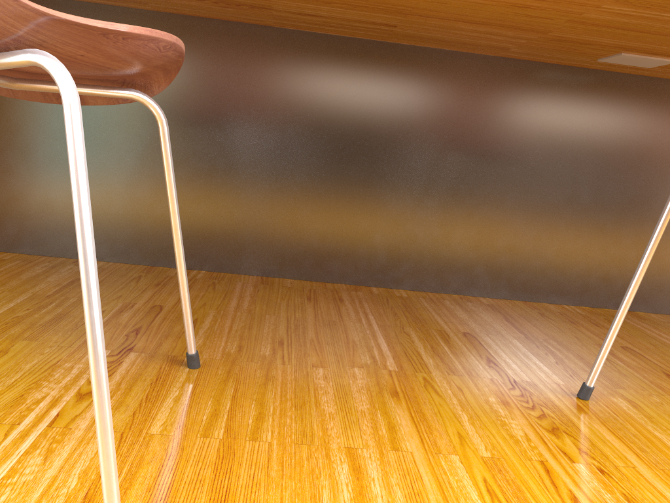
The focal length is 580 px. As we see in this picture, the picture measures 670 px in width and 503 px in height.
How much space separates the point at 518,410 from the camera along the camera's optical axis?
0.78m

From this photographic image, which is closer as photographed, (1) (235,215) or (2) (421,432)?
(2) (421,432)

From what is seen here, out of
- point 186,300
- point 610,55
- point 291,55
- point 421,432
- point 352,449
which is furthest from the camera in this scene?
point 291,55

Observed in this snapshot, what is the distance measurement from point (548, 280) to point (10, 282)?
1.18 m

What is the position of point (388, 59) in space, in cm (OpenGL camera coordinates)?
(12, 43, -129)

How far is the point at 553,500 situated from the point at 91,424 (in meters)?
0.48

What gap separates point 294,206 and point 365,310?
316 mm

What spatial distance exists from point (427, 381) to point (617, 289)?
0.82 m

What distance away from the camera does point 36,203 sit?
51.0 inches

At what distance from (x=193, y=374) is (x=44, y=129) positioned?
0.79 metres

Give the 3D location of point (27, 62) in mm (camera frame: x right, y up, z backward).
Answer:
(-228, 140, -430)

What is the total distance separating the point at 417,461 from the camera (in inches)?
24.5

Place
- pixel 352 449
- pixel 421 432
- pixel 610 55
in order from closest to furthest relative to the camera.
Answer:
1. pixel 352 449
2. pixel 421 432
3. pixel 610 55

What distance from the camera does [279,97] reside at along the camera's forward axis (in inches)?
50.7

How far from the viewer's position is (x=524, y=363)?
97cm

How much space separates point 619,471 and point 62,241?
3.87ft

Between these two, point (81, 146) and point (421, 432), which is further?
point (421, 432)

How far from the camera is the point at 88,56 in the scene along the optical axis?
47cm

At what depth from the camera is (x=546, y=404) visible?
81 cm

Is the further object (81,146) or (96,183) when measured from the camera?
(96,183)

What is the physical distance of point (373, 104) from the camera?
1.31 meters

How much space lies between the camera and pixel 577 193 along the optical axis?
4.52 feet

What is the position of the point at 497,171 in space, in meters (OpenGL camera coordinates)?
(0.38, 0.19, -1.35)
